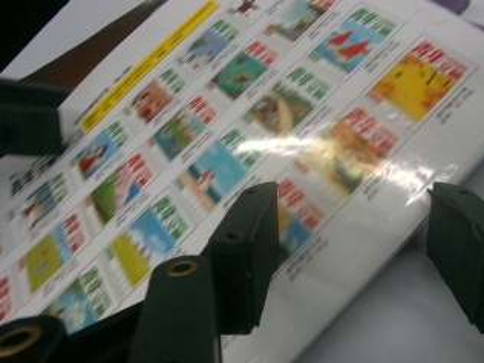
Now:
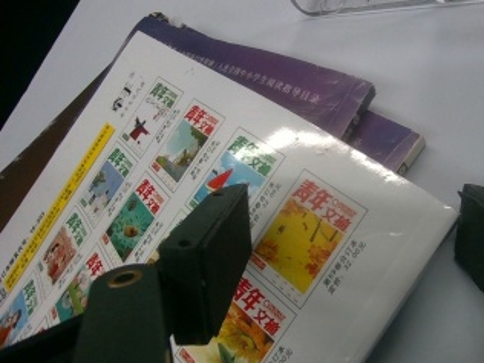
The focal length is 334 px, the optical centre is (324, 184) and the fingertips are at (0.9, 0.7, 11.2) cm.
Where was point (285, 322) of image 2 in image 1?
[398, 143]
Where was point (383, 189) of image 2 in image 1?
out of view
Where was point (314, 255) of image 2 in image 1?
[429, 95]
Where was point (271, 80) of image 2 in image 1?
out of view
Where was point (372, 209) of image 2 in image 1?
[483, 66]
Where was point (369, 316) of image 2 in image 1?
[469, 148]
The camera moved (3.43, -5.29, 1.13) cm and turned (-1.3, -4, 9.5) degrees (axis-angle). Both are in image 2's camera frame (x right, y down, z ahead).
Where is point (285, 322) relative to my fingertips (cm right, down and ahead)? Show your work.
Match in image 1: (398, 143)
Lens distortion: small
With the camera's turn undone = (398, 143) rotated by (1.3, 4, -9.5) degrees = (414, 121)
Disparity in y = 121 - 322 = -201 px
Pixels from centre = 121 - 184 = -63 px
Depth = (focal length × move down - pixels from centre × move ahead) / disparity = (334 × (-5.29) - (-63) × 1.13) / (-201) = (-1766.86 - (-71.19)) / (-201) = -1695.67 / (-201) = 8.4 cm
Right of the camera = (x - centre x) × depth / focal length = (285 - 324) × 8.4 / 334 = -1.0 cm
Down from the camera = (y - centre y) × depth / focal length = (322 - 184) × 8.4 / 334 = 3.5 cm
Offset = (right, down, depth) - fingertips = (-1.0, 3.5, 8.4) - (0.9, 0.7, 11.2) = (-1.9, 2.8, -2.8) cm
Between the fingers? no
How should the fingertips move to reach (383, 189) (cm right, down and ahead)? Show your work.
Match in image 1: out of view, so can't triangulate
Estimated depth ≈ 9.1 cm
Right of the camera = (x - centre x) × depth / focal length = (383 - 324) × 9.1 / 334 = 1.6 cm
Down from the camera = (y - centre y) × depth / focal length = (189 - 184) × 9.1 / 334 = 0.1 cm
Offset = (right, down, depth) - fingertips = (1.6, 0.1, 9.1) - (0.9, 0.7, 11.2) = (0.7, -0.6, -2.1) cm
Between the fingers? maybe
